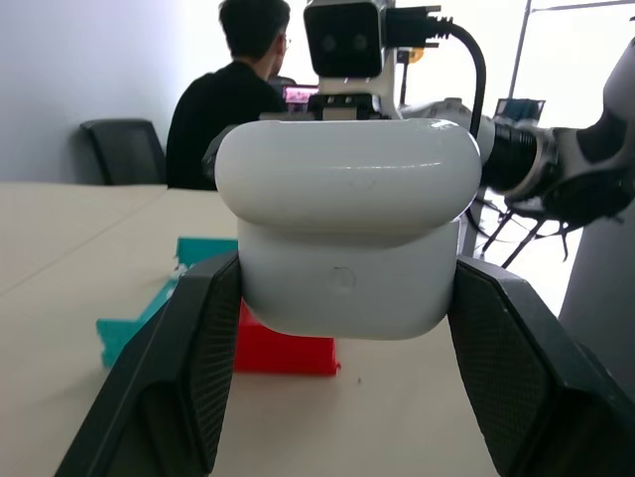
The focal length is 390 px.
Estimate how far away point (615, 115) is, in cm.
30.2
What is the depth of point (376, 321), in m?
0.088
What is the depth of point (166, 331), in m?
0.064
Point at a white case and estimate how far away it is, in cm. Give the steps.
Pixel: (346, 229)
Endpoints: (239, 230), (458, 228)
Size in the image = sqrt((458 - 239)^2 + (230 - 228)^2) = 219 px
Real size: about 4.9 cm
Depth = focal length * real size / size in the image = 390 * 4.9 / 219 = 8.7 cm
